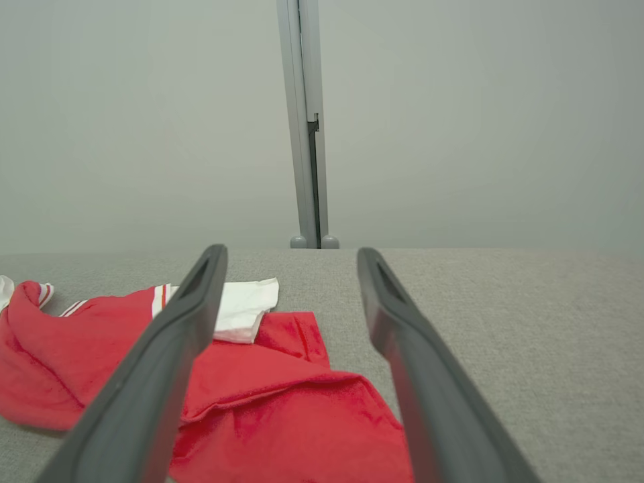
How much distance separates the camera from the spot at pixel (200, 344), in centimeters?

8.0 cm, roughly.

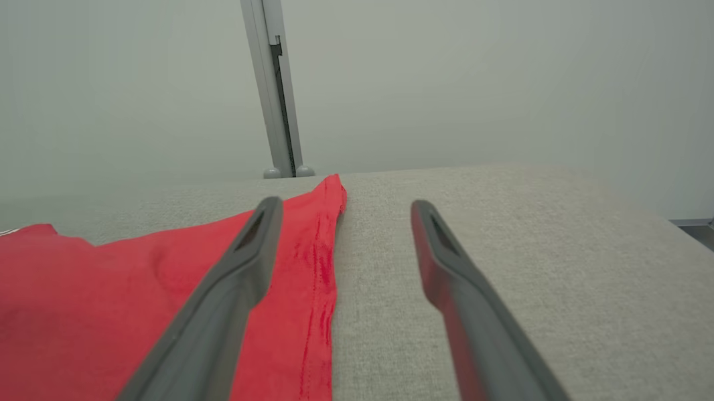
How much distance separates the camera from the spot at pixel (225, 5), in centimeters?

53.4 cm, roughly.

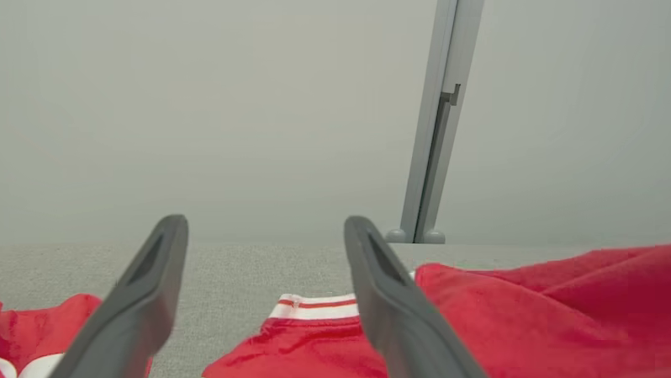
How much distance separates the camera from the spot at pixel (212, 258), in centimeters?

40.7 cm, roughly.

